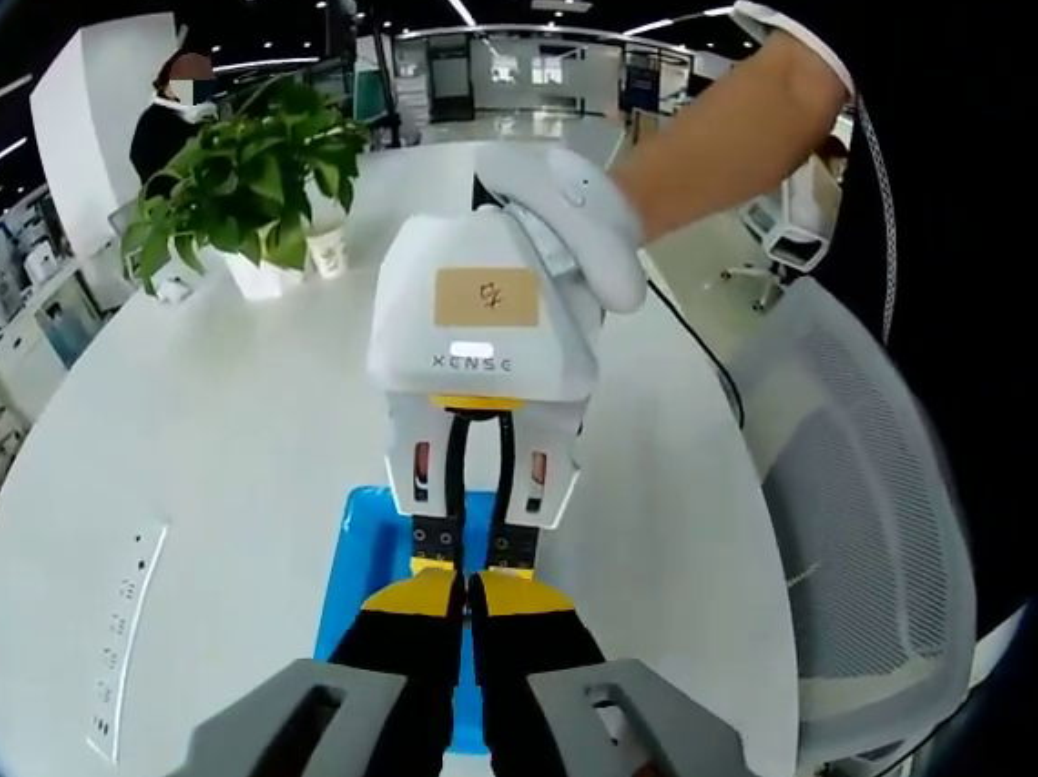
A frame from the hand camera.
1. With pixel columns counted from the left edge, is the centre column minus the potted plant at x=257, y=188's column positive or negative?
positive
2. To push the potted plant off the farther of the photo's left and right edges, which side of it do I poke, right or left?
left
